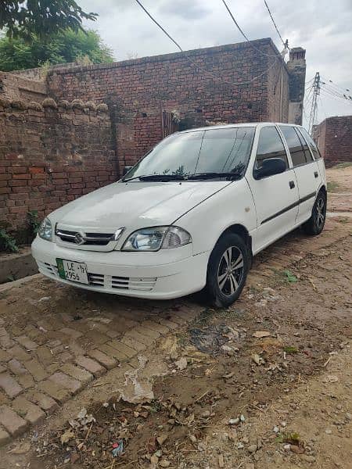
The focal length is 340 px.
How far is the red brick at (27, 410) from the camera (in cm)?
200.8
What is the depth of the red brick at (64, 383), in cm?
223.6
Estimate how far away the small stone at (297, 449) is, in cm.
168.1
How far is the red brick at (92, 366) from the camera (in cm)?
238.9
